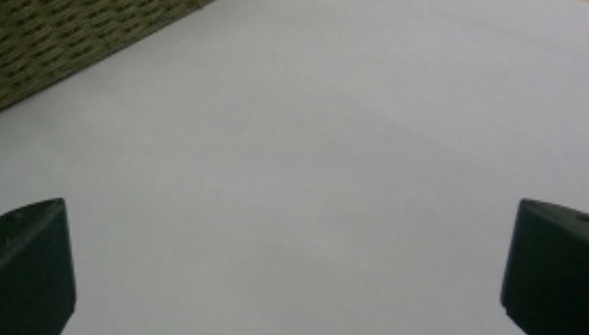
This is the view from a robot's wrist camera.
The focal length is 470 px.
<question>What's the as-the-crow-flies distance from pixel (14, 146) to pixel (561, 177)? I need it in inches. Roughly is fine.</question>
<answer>Around 15 in</answer>
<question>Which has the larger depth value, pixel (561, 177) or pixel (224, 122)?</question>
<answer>Pixel (224, 122)</answer>
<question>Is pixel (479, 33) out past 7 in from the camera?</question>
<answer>Yep</answer>
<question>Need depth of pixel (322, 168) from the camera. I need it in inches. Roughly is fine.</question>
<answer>Around 12 in</answer>
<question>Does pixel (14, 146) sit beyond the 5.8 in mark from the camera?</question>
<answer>Yep</answer>
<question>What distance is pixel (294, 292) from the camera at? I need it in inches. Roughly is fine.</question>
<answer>Around 10 in</answer>
